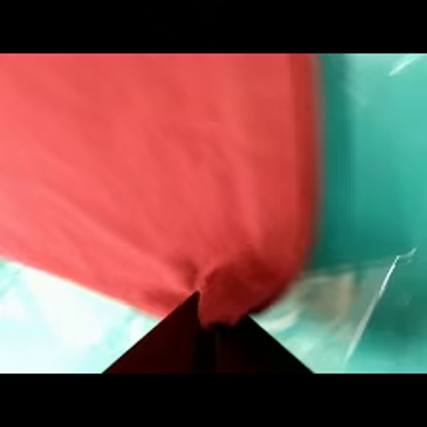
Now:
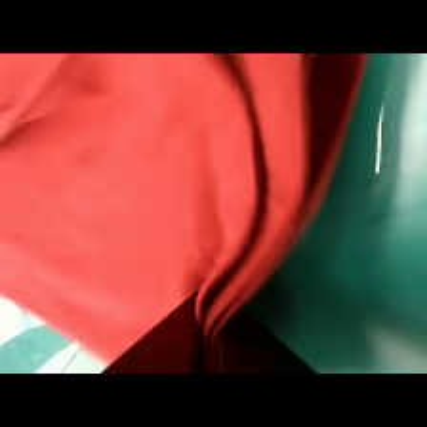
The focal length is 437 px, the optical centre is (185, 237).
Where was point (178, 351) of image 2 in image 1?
on the gripper
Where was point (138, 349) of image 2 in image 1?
on the gripper
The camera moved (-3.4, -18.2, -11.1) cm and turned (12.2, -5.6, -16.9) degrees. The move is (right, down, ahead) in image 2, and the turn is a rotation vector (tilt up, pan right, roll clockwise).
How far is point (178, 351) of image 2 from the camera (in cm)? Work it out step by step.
Match in image 1: it moves with the camera, so can't triangulate
Estimated depth ≈ 11.7 cm
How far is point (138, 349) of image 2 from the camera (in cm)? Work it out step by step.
Match in image 1: it moves with the camera, so can't triangulate
Estimated depth ≈ 11.7 cm
